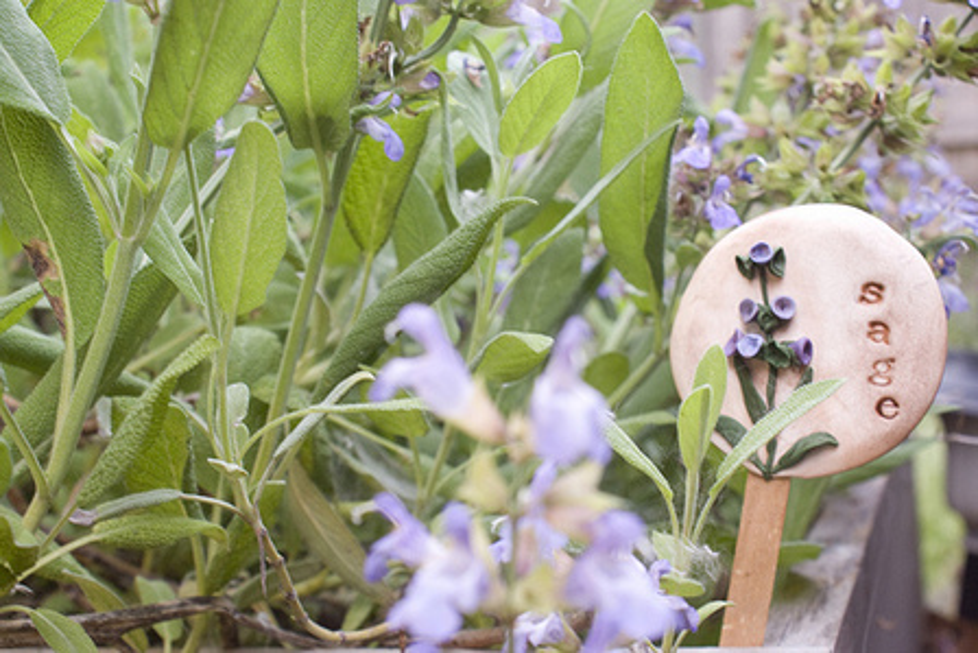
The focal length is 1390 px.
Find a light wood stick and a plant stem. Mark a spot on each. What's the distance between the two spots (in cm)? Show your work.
Light wood stick: at (756, 562), depth ≈ 34.1 cm
Plant stem: at (304, 293), depth ≈ 34.6 cm
Offset across the image ≈ 13.0 cm
Depth offset = 34.6 − 34.1 = 0.5 cm
Straight-line distance = √(offset across the image² + depth offset²) = √(13.0² + 0.5²) = 13.0 cm
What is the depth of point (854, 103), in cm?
41.7
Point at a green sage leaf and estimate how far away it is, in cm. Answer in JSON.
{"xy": [651, 169], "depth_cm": 37.6}
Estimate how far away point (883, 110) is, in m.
0.412
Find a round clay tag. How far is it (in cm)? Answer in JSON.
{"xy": [839, 322], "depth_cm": 33.7}
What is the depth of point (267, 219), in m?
0.325
